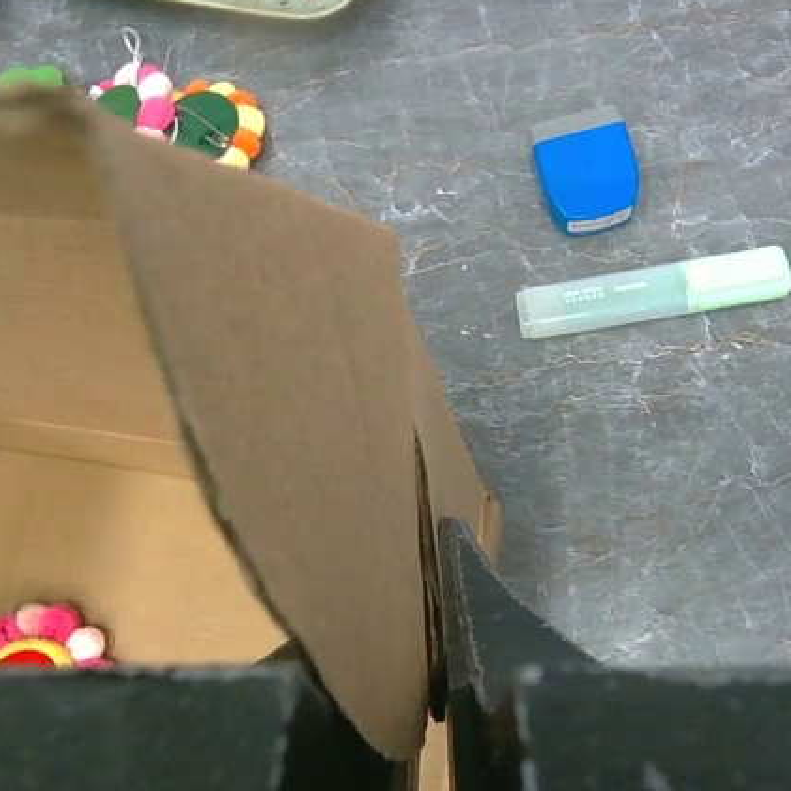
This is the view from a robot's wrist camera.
**Question:** How far away is the flower toy at (38, 635) from the hand's fingertips (mm)?
**Answer:** 242

**Question:** Would the gripper have to move left or right to meet the paper box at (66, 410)?
**Answer:** left

**Question:** how much further does the gripper need to advance to be level with the paper box
In mm, please.
**Answer:** 91

